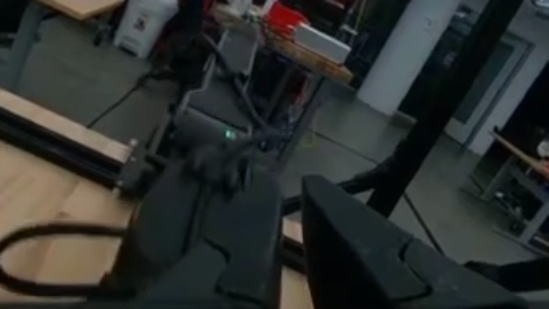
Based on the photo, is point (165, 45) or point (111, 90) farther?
point (165, 45)

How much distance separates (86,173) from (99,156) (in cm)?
5.0

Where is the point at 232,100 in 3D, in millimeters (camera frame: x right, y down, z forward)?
(-38, -48, 462)

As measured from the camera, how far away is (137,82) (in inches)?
156.28

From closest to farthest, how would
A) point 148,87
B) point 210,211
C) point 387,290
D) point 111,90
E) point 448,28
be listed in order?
point 387,290, point 210,211, point 111,90, point 148,87, point 448,28

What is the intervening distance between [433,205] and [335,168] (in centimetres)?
98.7

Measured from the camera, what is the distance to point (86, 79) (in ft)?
11.64

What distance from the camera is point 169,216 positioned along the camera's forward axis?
0.968 feet

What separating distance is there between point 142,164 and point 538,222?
4676mm

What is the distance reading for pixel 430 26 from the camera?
5.55 meters

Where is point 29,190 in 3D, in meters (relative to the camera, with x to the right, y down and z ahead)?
(-0.363, 0.054, 0.757)

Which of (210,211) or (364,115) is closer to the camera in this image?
(210,211)

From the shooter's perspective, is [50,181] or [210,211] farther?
[50,181]

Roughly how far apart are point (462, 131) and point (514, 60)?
0.91 metres

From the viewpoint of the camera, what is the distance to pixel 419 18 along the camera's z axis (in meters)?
5.54

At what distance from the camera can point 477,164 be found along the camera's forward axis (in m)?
5.61

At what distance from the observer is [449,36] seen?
5.61 metres

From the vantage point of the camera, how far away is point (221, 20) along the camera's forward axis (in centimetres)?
244.2

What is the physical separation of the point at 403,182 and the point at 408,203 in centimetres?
357.8

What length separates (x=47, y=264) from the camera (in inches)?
25.58

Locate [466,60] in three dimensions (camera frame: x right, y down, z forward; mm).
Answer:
(295, -146, 812)

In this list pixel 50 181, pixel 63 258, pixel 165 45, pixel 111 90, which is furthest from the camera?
pixel 165 45

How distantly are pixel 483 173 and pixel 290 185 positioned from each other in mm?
2834
